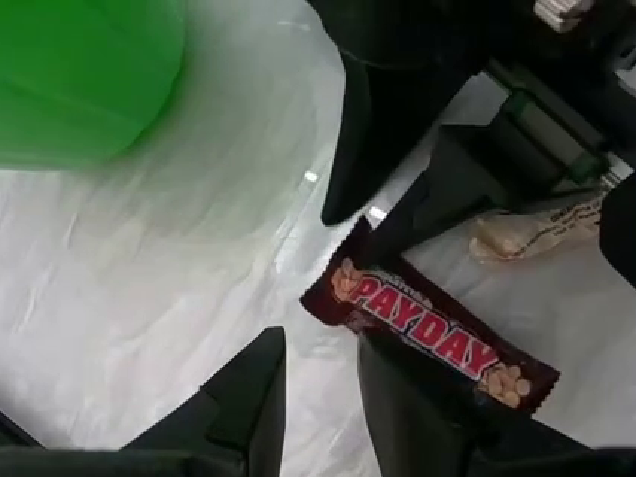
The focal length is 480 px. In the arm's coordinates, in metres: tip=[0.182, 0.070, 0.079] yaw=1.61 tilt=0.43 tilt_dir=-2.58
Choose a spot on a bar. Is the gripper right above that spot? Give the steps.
Bar: at (431, 334)
Where the gripper would land: (353, 326)
Error right in the image ~ 0.030 m
Error up in the image ~ -0.003 m
Image right, in the arm's axes = (cos(yaw), sin(yaw)) = (cos(1.61), sin(1.61)) = (-0.039, 0.999)
Image up, in the arm's axes = (-sin(yaw), cos(yaw)) = (-0.999, -0.039)
Move = error right * image right + error up * image up = 0.030 * (-0.039, 0.999) + (-0.003) * (-0.999, -0.039) = (0.002, 0.030) m
New position = tip + move = (0.182, 0.070) + (0.002, 0.030) = (0.184, 0.100) m
Length of the move = sqrt(0.002**2 + 0.030**2) = 0.030 m
Lined up (within 0.02 m)? 0.030 >= 0.02, so no
